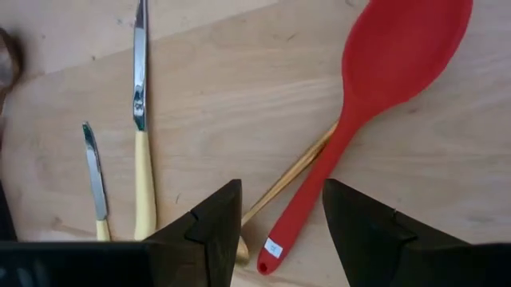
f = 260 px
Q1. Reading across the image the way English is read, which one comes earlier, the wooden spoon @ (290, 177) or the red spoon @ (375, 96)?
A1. the wooden spoon

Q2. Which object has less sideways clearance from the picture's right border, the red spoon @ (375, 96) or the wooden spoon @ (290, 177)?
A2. the red spoon

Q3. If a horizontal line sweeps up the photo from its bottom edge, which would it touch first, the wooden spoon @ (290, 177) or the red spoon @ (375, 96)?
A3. the wooden spoon

